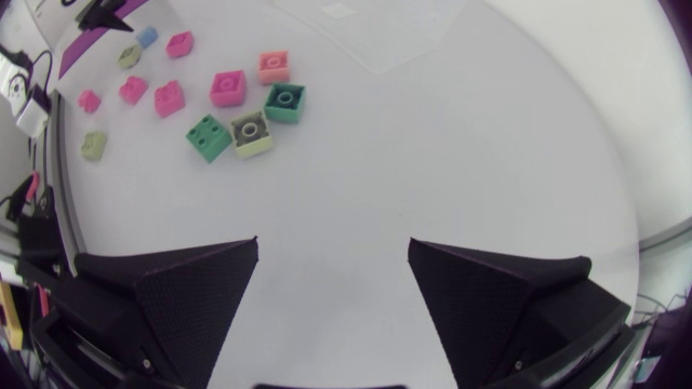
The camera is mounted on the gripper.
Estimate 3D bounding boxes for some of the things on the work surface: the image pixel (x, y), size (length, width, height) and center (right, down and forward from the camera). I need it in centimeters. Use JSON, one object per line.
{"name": "green toy brick", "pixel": [210, 137], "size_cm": [3.5, 3.1, 2.2], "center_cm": [-12.3, -5.0, 19.5]}
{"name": "light green toy brick", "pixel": [251, 134], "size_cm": [3.7, 3.3, 2.2], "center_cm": [-8.2, -5.0, 20.0]}
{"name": "pink toy brick", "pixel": [228, 88], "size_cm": [3.7, 3.5, 2.3], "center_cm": [-11.7, -10.5, 21.3]}
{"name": "green toy brick", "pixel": [284, 102], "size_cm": [3.5, 3.5, 2.2], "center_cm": [-5.6, -8.3, 21.4]}

